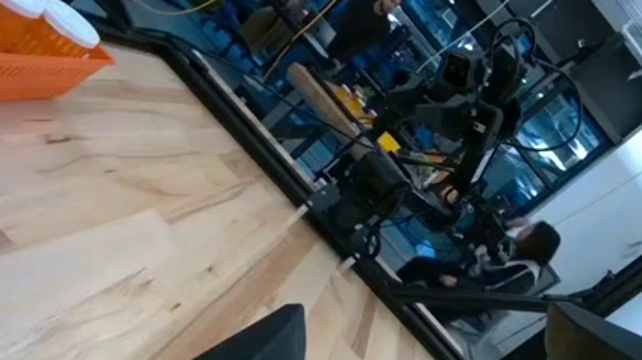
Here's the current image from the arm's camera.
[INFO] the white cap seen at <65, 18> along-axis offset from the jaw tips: 31.6 centimetres.
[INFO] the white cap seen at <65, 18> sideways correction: 26.1 centimetres left.
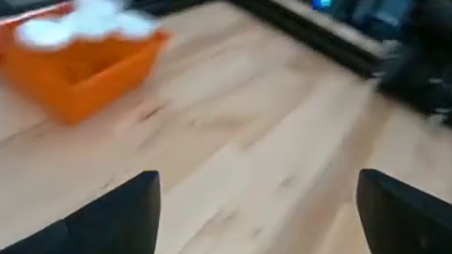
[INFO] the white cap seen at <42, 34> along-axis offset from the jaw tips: 26.5 centimetres.
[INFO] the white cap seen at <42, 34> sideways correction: 17.5 centimetres left.
